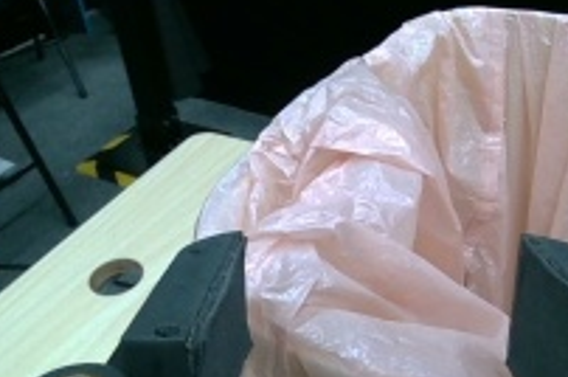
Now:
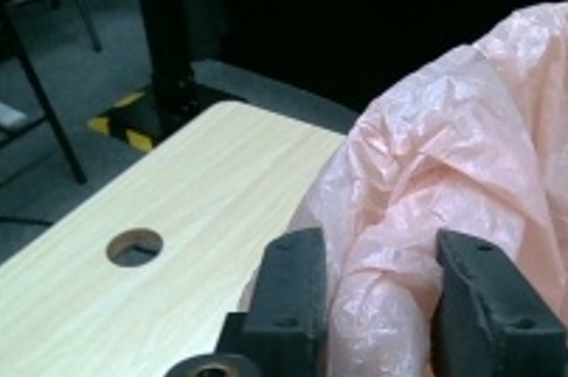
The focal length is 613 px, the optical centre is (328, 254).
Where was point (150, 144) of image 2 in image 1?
[132, 181]
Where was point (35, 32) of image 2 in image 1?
[21, 84]
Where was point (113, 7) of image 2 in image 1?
[97, 54]
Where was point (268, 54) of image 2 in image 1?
[248, 88]
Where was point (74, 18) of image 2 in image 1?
[59, 67]
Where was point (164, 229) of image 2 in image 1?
[144, 257]
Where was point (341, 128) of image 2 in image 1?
hidden
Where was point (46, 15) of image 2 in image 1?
[31, 66]
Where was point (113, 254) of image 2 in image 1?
[97, 285]
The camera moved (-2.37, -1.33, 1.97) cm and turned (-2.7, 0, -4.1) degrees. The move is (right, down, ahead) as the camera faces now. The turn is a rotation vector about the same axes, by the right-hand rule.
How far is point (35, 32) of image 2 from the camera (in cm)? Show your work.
Match in image 1: (21, 84)
Lens distortion: small
With the camera's turn undone = (21, 84) rotated by (2.7, 0, 4.1) degrees = (31, 30)
Disparity in x = 31 - 35 = -4 px, too small to triangulate
Depth by eye ≈ 222.4 cm
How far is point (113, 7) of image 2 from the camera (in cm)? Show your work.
Match in image 1: (97, 54)
Lens distortion: small
With the camera's turn undone = (97, 54) rotated by (2.7, 0, 4.1) degrees = (109, 5)
Disparity in x = 109 - 113 = -4 px, too small to triangulate
Depth by eye ≈ 236.9 cm
